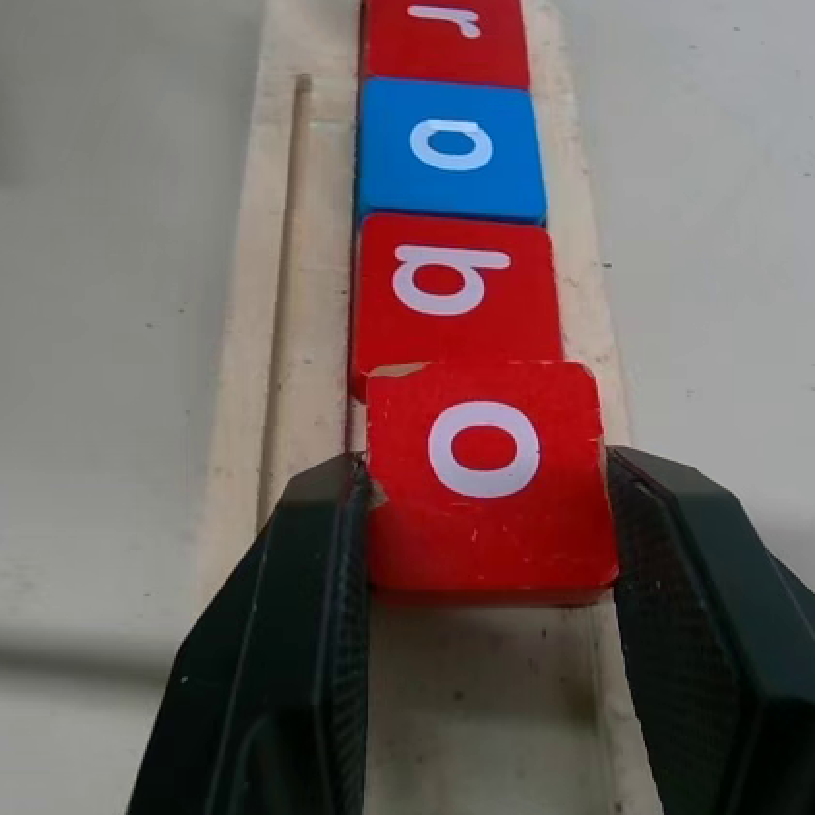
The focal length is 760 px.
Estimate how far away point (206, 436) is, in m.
0.12
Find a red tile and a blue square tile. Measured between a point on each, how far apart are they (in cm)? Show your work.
Red tile: pixel (492, 512), depth ≈ 9.1 cm
Blue square tile: pixel (446, 148), depth ≈ 13.3 cm
Gap across the image ≈ 5.8 cm
Depth gap = 13.3 - 9.1 = 4.2 cm
Distance = √(gap across the image² + depth gap²) = √(5.8² + 4.2²) = 7.2 cm
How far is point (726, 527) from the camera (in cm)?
7.4
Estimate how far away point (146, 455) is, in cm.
11.2
